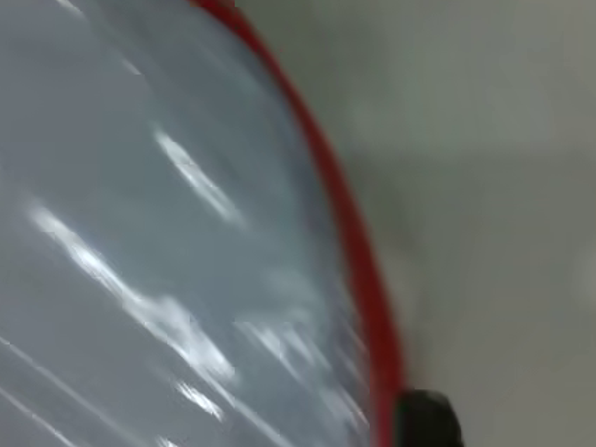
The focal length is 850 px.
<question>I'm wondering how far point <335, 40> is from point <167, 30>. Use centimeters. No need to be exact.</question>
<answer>My estimate is 5 cm.</answer>
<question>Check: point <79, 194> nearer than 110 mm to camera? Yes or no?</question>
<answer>No.</answer>
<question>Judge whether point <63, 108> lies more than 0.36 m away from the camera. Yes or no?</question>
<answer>No.</answer>
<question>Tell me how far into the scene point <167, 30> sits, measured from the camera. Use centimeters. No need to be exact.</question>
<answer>26 cm, roughly.</answer>
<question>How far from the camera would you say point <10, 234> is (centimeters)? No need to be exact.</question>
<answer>Somewhere near 26 cm.</answer>
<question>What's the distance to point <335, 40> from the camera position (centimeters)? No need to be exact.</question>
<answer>About 27 cm from the camera.</answer>
